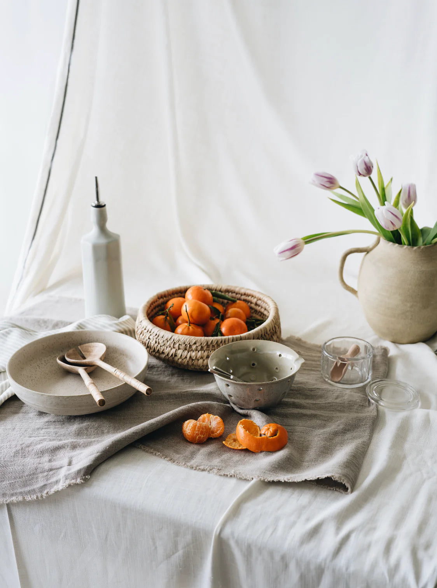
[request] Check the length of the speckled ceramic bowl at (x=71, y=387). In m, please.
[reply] 0.239 m, roughly.
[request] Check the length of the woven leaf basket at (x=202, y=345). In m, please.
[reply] 0.259 m, roughly.
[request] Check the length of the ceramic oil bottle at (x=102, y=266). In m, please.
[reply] 0.272 m, roughly.
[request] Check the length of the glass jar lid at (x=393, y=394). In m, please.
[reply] 0.097 m, roughly.
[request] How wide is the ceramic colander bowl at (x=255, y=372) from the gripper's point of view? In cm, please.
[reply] About 14.4 cm across.
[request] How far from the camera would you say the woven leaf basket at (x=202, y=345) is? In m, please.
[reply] Roughly 1.473 m.
